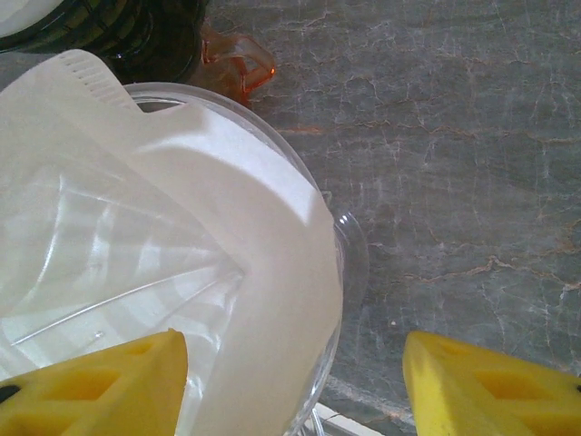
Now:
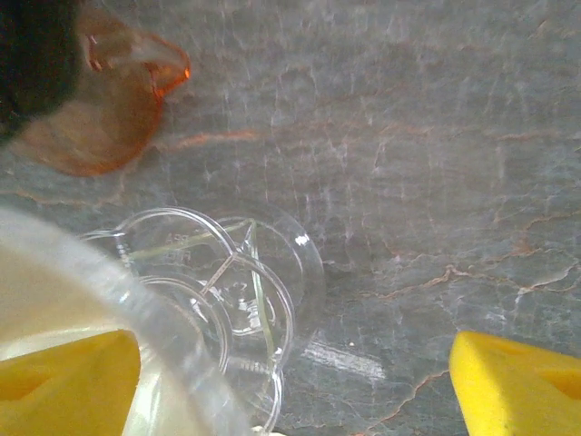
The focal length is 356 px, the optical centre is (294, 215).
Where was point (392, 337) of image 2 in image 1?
[433, 320]
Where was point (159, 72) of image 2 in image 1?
[248, 75]
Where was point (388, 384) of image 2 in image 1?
hidden
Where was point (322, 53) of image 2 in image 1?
[383, 65]
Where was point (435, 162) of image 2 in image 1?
[481, 160]
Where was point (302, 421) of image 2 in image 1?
[341, 393]
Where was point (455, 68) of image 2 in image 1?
[502, 79]
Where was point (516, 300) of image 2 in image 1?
[561, 296]
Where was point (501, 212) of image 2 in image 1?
[545, 209]
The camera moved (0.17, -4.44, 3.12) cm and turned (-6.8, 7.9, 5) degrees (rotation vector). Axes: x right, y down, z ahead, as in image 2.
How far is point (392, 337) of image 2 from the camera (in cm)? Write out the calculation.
Match in image 1: (433, 320)
Lens distortion: small
Without the rotation = (433, 320) rotated by (6.8, -7.9, -5) degrees = (382, 262)
Shift in y = 262 - 337 = -75 px
Pixels from centre = 262 - 215 = 47 px
Depth = (focal length × move down - pixels from centre × move ahead) / shift = (356 × (-4.44) - 47 × 3.12) / (-75) = (-1580.64 - 146.64) / (-75) = -1727.28 / (-75) = 23.0 cm
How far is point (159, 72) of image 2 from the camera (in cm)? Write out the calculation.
Match in image 1: (248, 75)
Lens distortion: small
Without the rotation = (248, 75) rotated by (6.8, -7.9, -5) degrees = (177, 25)
Shift in y = 25 - 72 = -47 px
Pixels from centre = 25 - 215 = -190 px
Depth = (focal length × move down - pixels from centre × move ahead) / shift = (356 × (-4.44) - (-190) × 3.12) / (-47) = (-1580.64 - (-592.8)) / (-47) = -987.84 / (-47) = 21.0 cm
